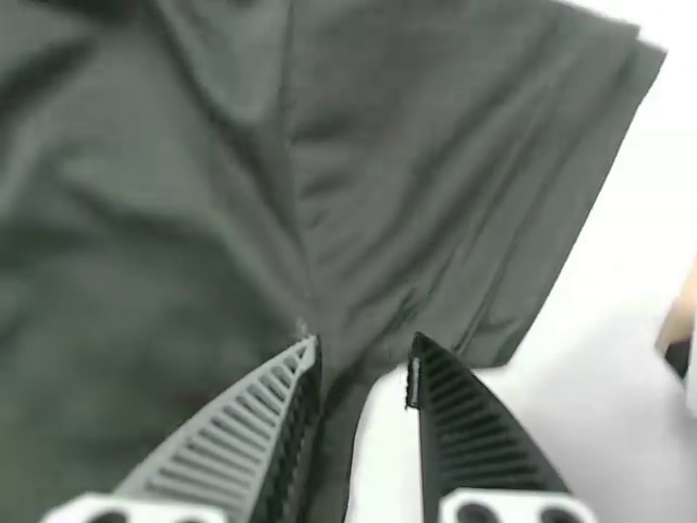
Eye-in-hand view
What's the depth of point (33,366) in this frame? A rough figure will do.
0.17 m.
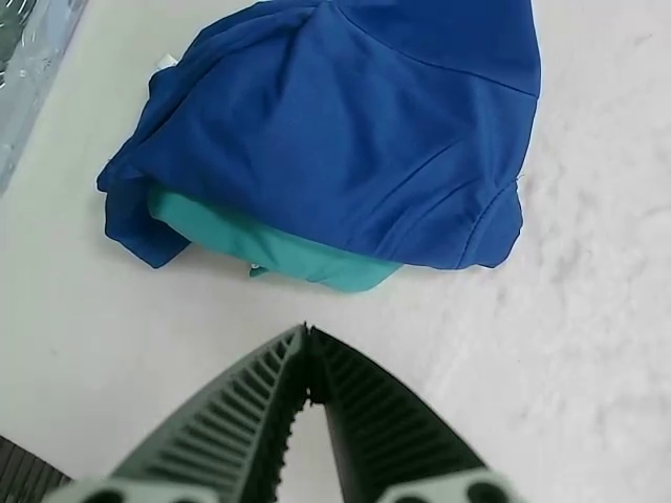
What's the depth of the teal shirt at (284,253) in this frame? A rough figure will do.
0.27 m.
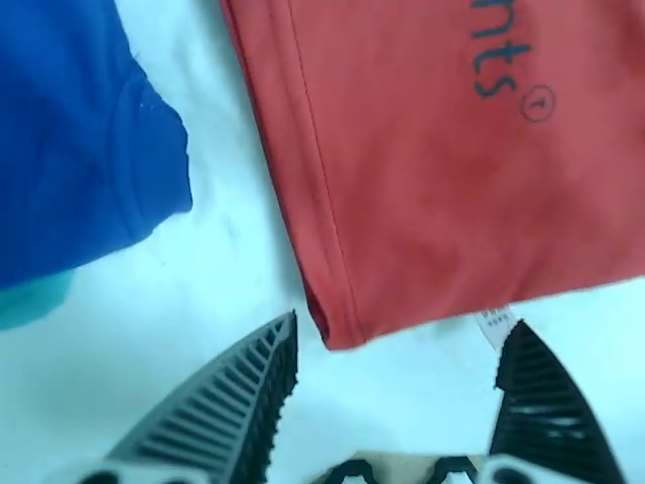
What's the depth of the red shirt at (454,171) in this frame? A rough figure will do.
0.17 m.
